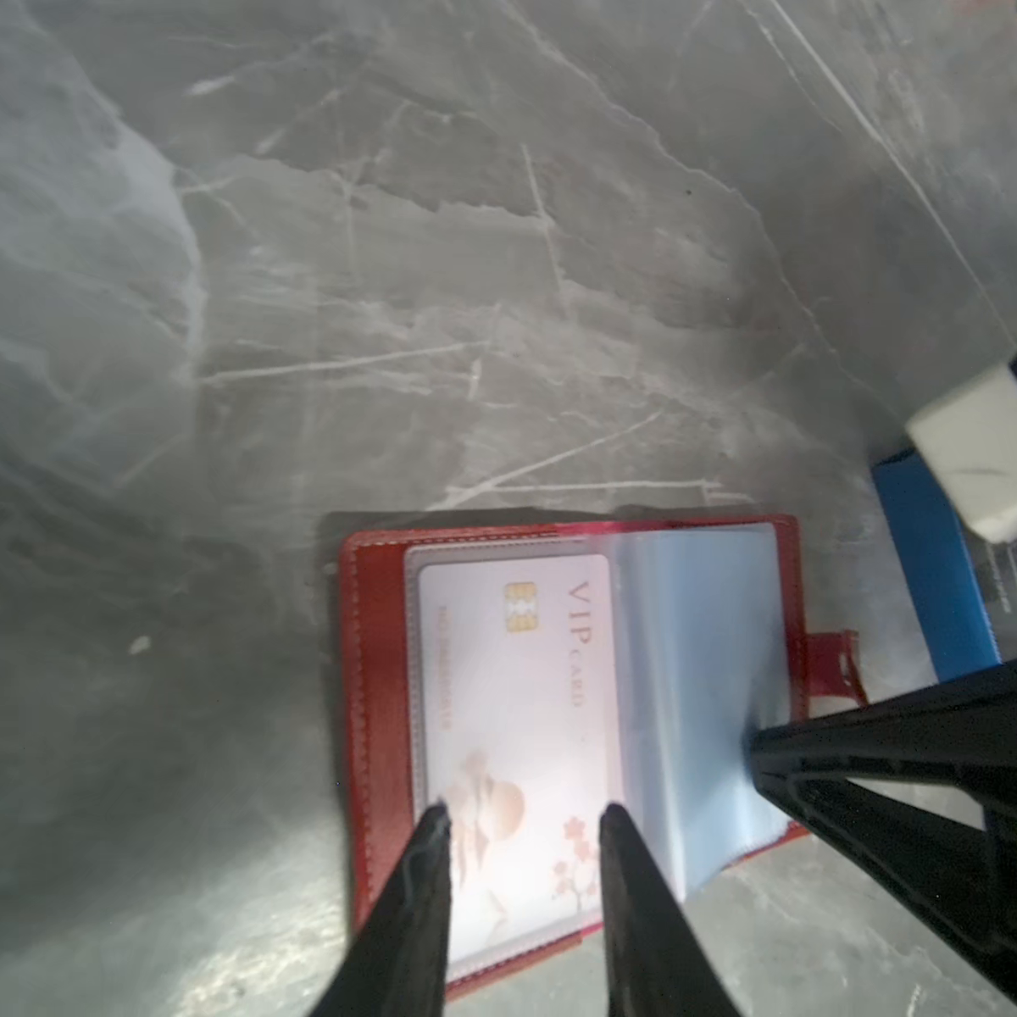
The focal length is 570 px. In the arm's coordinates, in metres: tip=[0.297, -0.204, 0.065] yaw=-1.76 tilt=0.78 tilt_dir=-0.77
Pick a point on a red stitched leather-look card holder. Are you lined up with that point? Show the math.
Red stitched leather-look card holder: at (376, 705)
Where the gripper would land if it went straight down: (444, 761)
Error right in the picture ~ -0.017 m
Error up in the picture ~ 0.014 m
Picture right, in the arm's axes = (cos(yaw), sin(yaw)) = (cos(-1.76), sin(-1.76)) = (-0.188, -0.982)
Picture up, in the arm's axes = (-sin(yaw), cos(yaw)) = (0.982, -0.188)
Move = error right * picture right + error up * picture up = -0.017 * (-0.188, -0.982) + 0.014 * (0.982, -0.188) = (0.017, 0.014) m
New position = tip + move = (0.297, -0.204) + (0.017, 0.014) = (0.314, -0.190) m
Distance to move = sqrt(0.017**2 + 0.014**2) = 0.022 m
Lined up (within 0.02 m)? 0.022 >= 0.02, so no
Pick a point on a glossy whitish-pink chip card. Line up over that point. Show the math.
Glossy whitish-pink chip card: at (512, 688)
Where the gripper would land if it went straight down: (444, 761)
Error right in the picture ~ 0.018 m
Error up in the picture ~ 0.015 m
Picture right, in the arm's axes = (cos(yaw), sin(yaw)) = (cos(-1.76), sin(-1.76)) = (-0.188, -0.982)
Picture up, in the arm's axes = (-sin(yaw), cos(yaw)) = (0.982, -0.188)
Move = error right * picture right + error up * picture up = 0.018 * (-0.188, -0.982) + 0.015 * (0.982, -0.188) = (0.011, -0.020) m
New position = tip + move = (0.297, -0.204) + (0.011, -0.020) = (0.308, -0.224) m
Distance to move = sqrt(0.011**2 + (-0.020)**2) = 0.023 m
Lined up to begin with (within 0.02 m)? 0.023 >= 0.02, so no
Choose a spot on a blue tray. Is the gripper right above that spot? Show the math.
Blue tray: at (931, 565)
Where the gripper would land if it went straight down: (444, 761)
Error right in the picture ~ 0.202 m
Error up in the picture ~ 0.049 m
Picture right, in the arm's axes = (cos(yaw), sin(yaw)) = (cos(-1.76), sin(-1.76)) = (-0.188, -0.982)
Picture up, in the arm's axes = (-sin(yaw), cos(yaw)) = (0.982, -0.188)
Move = error right * picture right + error up * picture up = 0.202 * (-0.188, -0.982) + 0.049 * (0.982, -0.188) = (0.010, -0.208) m
New position = tip + move = (0.297, -0.204) + (0.010, -0.208) = (0.307, -0.412) m
Distance to move = sqrt(0.010**2 + (-0.208)**2) = 0.208 m
Lined up (within 0.02 m)? 0.208 >= 0.02, so no
